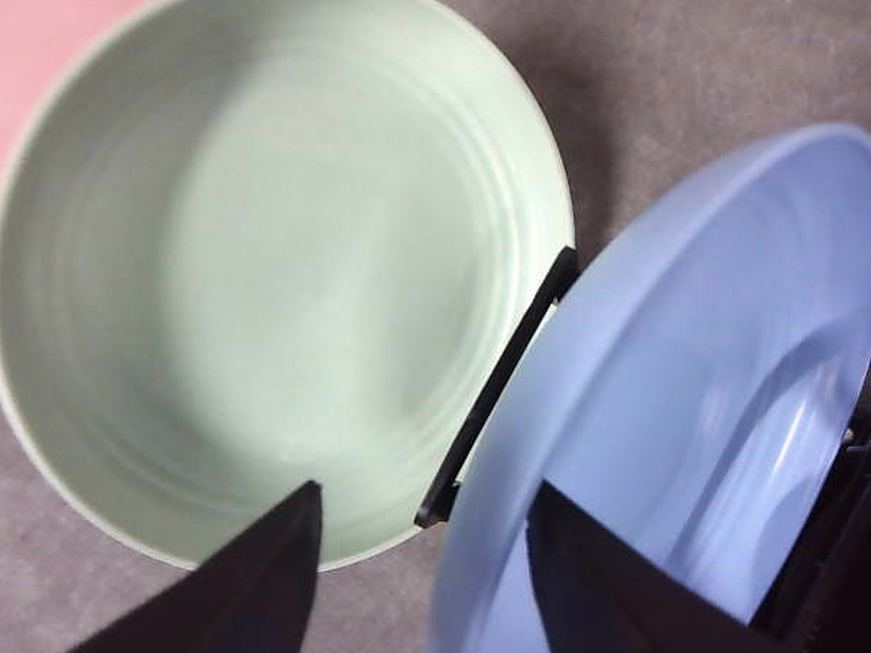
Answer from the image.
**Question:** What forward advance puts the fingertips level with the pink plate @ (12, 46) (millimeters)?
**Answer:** 193 mm

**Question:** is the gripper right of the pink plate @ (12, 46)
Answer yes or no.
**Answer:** yes

